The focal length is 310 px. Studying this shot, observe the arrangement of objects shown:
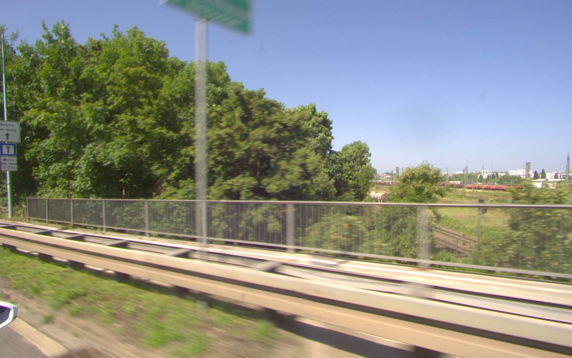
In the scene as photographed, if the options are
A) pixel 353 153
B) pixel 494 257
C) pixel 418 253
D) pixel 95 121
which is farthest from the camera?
pixel 353 153

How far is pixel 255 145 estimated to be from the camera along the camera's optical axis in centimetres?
1074

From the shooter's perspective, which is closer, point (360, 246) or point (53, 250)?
point (53, 250)

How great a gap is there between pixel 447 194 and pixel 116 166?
3004 cm

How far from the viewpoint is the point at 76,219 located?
36.4 ft

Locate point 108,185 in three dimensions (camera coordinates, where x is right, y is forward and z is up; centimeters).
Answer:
(-724, 1255, -27)

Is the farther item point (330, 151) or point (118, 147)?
point (330, 151)

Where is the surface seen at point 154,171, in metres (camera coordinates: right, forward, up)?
(-5.29, 12.33, 0.29)

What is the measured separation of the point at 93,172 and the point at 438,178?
30676mm

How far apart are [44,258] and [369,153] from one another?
6207cm

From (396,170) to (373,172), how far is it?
8700 millimetres

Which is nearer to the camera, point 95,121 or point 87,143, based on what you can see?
point 95,121

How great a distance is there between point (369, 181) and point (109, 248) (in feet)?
183

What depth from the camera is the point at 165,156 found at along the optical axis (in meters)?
15.4

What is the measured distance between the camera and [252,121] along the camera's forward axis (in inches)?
502

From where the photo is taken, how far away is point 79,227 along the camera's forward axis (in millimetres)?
11112

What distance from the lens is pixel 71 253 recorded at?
450 centimetres

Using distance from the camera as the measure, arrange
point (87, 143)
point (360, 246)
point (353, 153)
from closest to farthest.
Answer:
point (360, 246)
point (87, 143)
point (353, 153)

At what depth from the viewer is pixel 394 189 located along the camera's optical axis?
34942 millimetres

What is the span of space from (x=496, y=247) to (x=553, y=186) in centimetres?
514

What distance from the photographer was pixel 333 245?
35.2 ft

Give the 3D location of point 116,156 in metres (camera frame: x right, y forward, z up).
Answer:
(-6.02, 10.91, 0.76)

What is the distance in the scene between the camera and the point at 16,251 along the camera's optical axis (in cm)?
642
